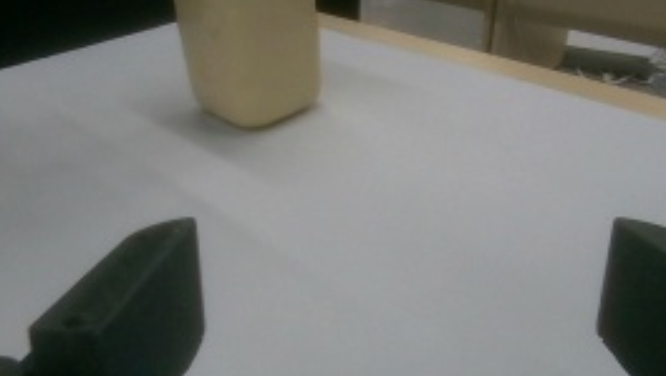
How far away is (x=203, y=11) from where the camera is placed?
15.15 inches

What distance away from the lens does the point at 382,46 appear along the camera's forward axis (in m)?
0.53

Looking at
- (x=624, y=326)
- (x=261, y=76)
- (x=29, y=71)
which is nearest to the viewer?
(x=624, y=326)

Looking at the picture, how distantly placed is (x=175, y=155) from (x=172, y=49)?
212 millimetres

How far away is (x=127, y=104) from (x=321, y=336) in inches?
11.78

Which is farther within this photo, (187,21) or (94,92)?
(94,92)

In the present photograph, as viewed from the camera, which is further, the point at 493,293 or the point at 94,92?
the point at 94,92

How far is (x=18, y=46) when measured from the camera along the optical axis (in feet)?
2.05

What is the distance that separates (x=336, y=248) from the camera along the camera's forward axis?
0.930 ft

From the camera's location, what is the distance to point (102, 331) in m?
0.06

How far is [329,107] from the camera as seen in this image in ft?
1.41

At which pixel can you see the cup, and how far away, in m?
(245, 31), 0.373 m

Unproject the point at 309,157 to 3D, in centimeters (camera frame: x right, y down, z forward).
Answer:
(-1.5, -2.0, 36.4)

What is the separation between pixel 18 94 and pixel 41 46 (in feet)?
0.64

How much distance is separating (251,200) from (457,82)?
220mm

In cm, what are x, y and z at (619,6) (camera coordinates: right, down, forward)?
(77.7, -49.2, 147.8)

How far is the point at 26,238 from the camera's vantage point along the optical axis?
309 mm

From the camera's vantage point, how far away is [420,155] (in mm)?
358
